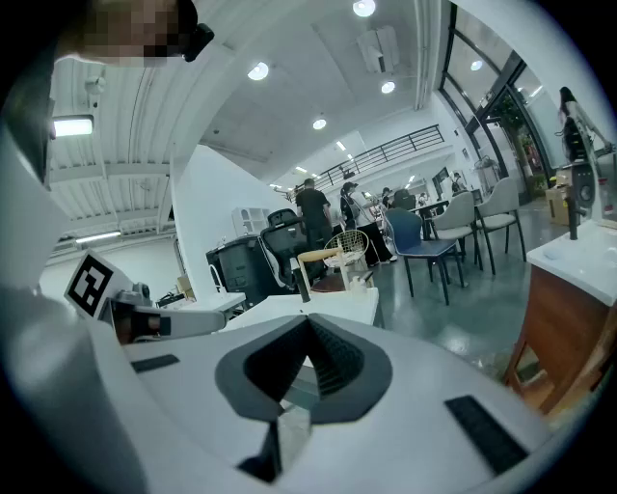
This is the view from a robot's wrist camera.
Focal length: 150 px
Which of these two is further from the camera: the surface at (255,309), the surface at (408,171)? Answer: surface at (408,171)
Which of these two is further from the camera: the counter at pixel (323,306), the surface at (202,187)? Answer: surface at (202,187)
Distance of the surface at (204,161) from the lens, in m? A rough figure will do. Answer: 2.7
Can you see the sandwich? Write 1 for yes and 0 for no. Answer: 0
